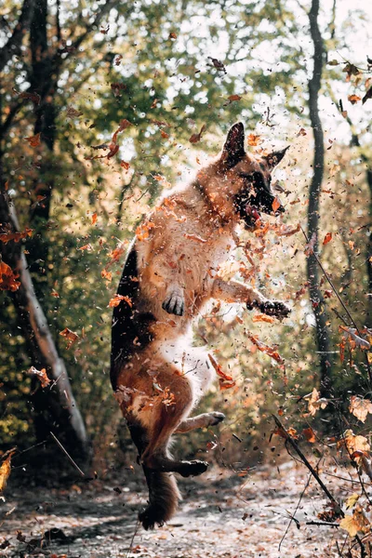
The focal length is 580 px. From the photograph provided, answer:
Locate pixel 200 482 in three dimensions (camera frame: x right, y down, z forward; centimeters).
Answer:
(23, 327, 927)

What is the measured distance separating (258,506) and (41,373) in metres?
3.73

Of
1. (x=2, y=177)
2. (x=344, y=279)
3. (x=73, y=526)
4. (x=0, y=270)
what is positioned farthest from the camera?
(x=344, y=279)

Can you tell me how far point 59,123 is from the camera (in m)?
10.4

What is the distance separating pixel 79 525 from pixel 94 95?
24.5 feet

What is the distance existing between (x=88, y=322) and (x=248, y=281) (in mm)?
4913

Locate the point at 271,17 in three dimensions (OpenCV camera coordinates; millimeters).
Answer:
(1706, -5250, 11547)

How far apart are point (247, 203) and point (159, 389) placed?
5.85 feet

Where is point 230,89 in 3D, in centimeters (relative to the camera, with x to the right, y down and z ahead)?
(83, -356, 1083)

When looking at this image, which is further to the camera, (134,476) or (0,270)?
(134,476)

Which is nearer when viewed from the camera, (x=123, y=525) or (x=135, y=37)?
(x=123, y=525)

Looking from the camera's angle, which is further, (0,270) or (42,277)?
(42,277)

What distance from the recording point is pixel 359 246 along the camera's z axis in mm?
10609

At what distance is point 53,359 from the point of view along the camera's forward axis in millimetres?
8852

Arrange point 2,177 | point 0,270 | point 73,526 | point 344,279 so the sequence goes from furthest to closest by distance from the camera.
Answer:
point 344,279 → point 2,177 → point 73,526 → point 0,270

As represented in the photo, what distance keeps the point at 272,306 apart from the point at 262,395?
5.27 metres

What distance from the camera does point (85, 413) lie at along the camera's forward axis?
984 centimetres

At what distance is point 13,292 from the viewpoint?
28.2ft

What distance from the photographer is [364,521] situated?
9.78 feet

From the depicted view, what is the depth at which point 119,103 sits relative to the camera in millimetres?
10516

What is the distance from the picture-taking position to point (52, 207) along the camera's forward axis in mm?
10180

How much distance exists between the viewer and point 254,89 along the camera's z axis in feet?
35.8

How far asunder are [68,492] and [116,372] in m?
4.71
